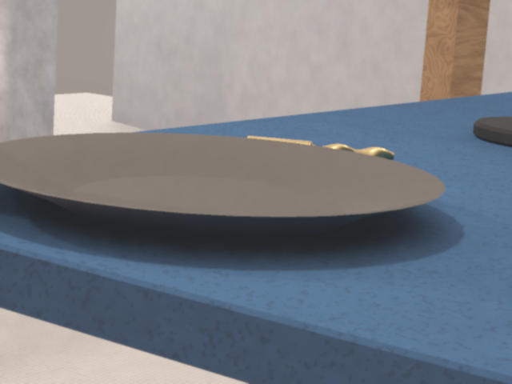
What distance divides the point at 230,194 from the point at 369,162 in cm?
9.8

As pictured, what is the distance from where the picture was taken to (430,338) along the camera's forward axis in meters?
0.422

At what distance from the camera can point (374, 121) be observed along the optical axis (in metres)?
1.085

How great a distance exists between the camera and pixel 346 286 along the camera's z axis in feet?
1.599

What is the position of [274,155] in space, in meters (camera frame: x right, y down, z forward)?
(0.011, -0.023, 0.729)

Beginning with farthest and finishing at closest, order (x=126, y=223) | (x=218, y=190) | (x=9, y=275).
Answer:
1. (x=218, y=190)
2. (x=126, y=223)
3. (x=9, y=275)

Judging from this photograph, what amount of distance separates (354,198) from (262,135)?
0.966 ft

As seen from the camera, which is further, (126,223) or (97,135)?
(97,135)

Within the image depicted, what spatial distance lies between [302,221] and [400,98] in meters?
3.676

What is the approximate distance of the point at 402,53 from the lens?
13.566 ft

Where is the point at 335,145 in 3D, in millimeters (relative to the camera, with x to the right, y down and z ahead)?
(57, -34, 836)

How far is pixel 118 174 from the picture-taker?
68.5 centimetres

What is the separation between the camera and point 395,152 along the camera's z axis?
890 millimetres

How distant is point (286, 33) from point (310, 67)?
0.204 metres

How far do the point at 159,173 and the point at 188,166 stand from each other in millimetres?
22

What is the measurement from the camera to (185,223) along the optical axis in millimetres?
533

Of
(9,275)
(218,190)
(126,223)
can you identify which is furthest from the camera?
(218,190)

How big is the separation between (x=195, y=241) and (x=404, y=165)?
178 millimetres

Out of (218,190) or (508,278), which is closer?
(508,278)

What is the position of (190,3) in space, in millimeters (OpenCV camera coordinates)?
(-290, -839, 5170)

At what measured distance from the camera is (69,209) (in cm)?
57.2

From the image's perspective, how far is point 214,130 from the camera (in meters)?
0.944

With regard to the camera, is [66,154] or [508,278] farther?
[66,154]
